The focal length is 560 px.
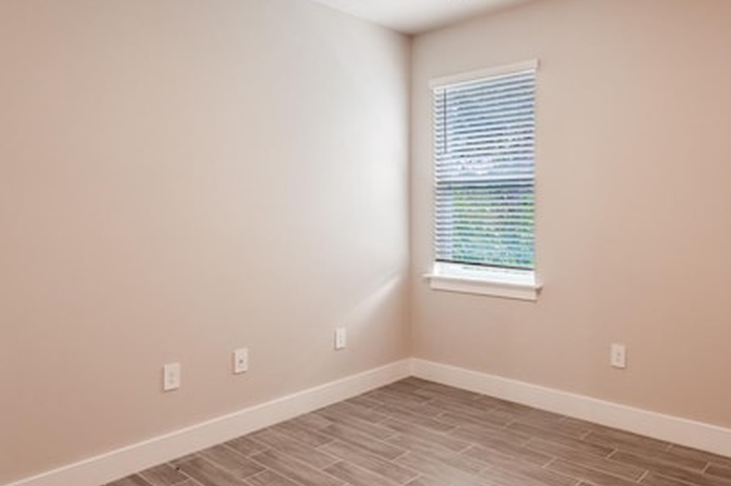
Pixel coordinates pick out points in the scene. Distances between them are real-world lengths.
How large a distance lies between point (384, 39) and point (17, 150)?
7.90 ft

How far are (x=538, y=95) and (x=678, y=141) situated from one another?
92cm

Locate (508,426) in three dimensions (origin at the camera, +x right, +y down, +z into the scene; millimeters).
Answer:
(835, 1051, 3225)

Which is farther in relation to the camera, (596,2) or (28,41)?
(596,2)

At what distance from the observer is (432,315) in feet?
13.5

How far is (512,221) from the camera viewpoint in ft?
11.9

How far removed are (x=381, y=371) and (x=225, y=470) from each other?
1437 mm

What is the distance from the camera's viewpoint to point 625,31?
2.99m

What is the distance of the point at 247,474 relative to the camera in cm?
280

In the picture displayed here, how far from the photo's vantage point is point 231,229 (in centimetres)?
322

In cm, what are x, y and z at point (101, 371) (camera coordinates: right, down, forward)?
(-120, 59, 279)

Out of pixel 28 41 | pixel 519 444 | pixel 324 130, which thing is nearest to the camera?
pixel 28 41

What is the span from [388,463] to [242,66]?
225 cm

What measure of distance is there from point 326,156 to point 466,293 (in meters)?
1.34

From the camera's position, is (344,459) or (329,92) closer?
(344,459)

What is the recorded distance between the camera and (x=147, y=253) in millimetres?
2917

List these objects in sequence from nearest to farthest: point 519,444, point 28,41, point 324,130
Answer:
point 28,41 → point 519,444 → point 324,130

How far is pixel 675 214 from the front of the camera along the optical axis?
9.37 feet

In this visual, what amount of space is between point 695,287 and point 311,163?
2319 mm

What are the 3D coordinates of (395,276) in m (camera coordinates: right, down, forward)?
(0.24, 0.24, 4.17)

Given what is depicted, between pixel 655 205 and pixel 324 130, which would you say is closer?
pixel 655 205

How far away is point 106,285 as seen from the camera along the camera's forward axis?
110 inches

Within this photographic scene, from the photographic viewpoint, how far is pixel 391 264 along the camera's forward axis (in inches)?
163
